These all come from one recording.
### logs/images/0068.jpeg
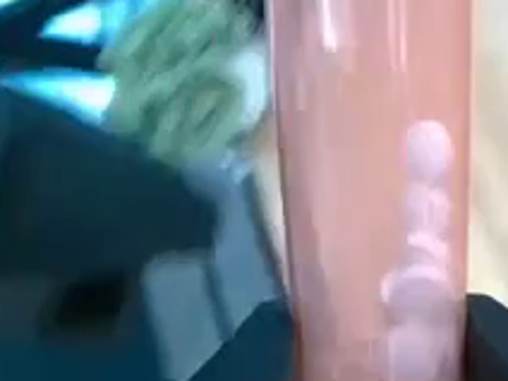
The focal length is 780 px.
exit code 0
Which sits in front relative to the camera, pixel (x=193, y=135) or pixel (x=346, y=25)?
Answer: pixel (x=346, y=25)
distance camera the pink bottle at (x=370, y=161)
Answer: 90 millimeters
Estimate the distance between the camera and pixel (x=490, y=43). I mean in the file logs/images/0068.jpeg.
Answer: 482 millimeters
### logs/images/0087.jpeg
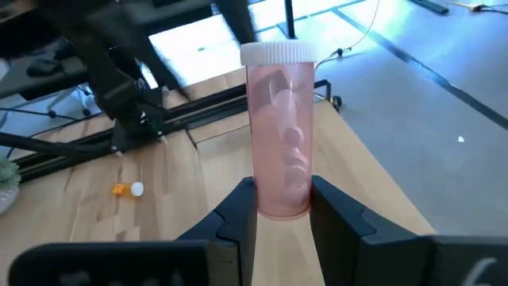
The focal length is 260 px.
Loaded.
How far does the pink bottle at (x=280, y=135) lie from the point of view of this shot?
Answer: 91 millimeters
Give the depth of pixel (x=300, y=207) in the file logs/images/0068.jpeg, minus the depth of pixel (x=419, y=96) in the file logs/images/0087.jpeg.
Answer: -1607 millimeters
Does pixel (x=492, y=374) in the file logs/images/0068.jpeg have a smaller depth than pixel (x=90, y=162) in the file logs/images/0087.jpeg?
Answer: yes
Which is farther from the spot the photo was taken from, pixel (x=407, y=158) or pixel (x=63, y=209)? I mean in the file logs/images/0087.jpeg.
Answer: pixel (x=407, y=158)
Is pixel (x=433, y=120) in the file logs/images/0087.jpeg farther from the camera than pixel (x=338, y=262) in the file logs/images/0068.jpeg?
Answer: yes
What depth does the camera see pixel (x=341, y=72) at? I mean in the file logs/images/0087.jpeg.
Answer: 2036 millimeters
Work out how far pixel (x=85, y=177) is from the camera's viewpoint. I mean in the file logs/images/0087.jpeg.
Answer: 561 millimeters
